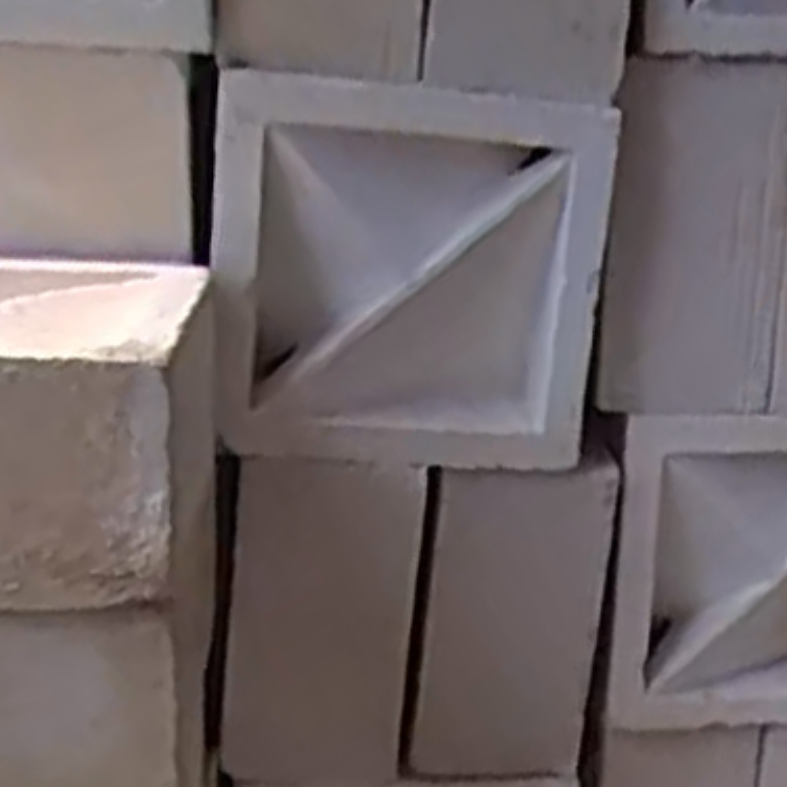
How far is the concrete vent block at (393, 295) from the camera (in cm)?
80.2
